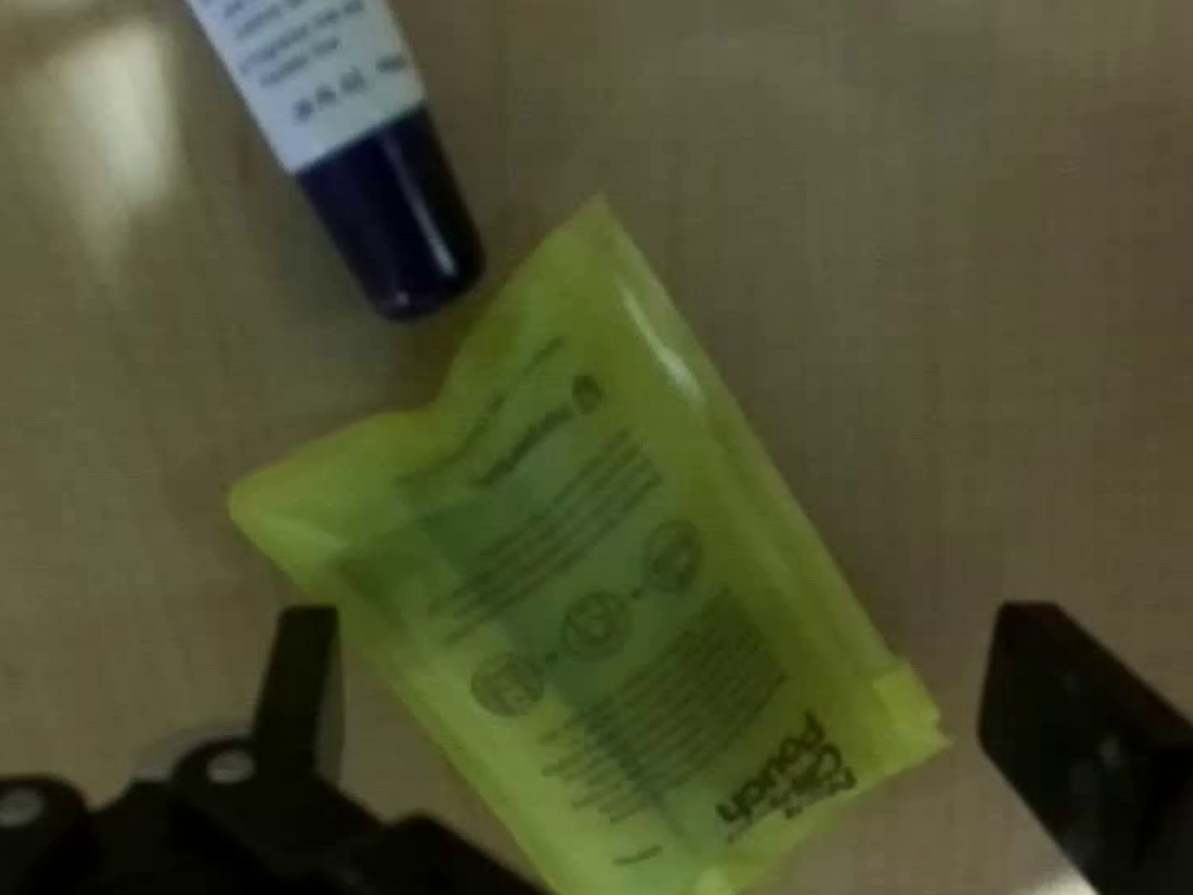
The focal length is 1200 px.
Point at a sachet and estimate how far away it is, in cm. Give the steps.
Pixel: (598, 596)
Edge pixels: (439, 389), (799, 843)
Apparent size = √((799 - 439)² + (843 - 389)²) = 579 px
True size ≈ 8.2 cm
Distance = focal length · true size / apparent size = 1200 · 8.2 / 579 = 17.0 cm
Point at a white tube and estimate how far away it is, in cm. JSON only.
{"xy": [333, 92], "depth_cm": 13.4}
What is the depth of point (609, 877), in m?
0.171
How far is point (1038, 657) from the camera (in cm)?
14.8
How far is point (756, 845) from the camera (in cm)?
17.0
